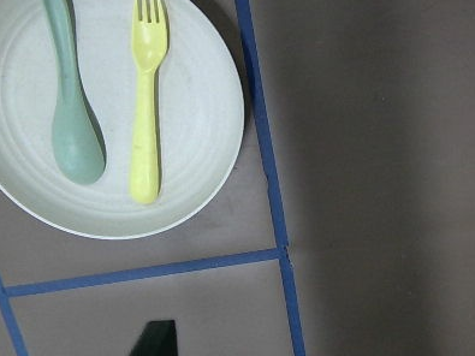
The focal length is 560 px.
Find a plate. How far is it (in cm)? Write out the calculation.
Position in the image: (196, 106)
Edge pixels: (6, 195), (195, 6)
Span in pixels = √((195 - 6)² + (195 - 6)²) = 267 px
True span ≈ 20.4 cm
Distance = focal length · true span / span in pixels = 560 · 20.4 / 267 = 42.8 cm
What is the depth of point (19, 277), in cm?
47.5
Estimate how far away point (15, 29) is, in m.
0.397
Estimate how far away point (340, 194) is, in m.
0.456
